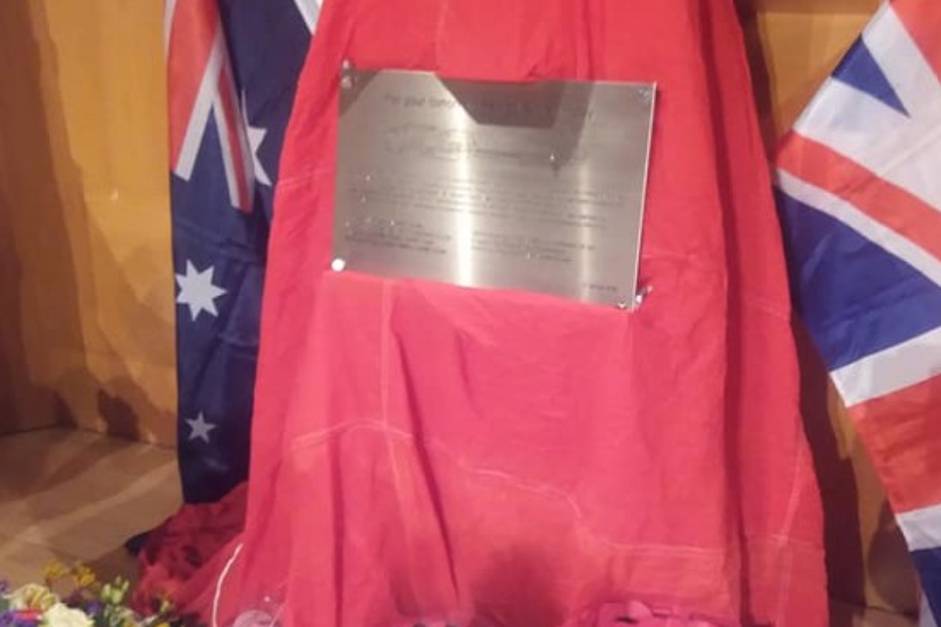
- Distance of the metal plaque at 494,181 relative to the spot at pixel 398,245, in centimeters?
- 15.3 centimeters
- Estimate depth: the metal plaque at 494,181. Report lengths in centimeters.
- 225.2 centimeters
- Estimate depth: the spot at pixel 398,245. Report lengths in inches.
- 90.7 inches
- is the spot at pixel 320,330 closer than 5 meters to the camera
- Yes
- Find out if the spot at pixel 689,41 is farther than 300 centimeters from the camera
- No
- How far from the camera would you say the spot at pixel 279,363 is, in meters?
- 2.446 meters
